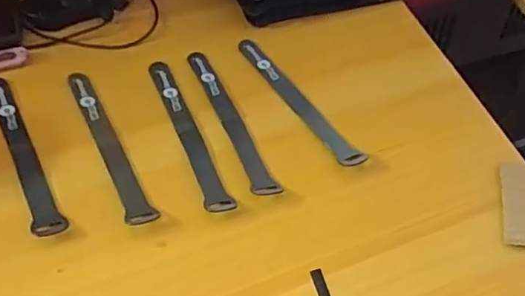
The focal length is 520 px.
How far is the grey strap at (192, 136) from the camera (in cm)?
47.6
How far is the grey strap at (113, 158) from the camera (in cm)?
46.3
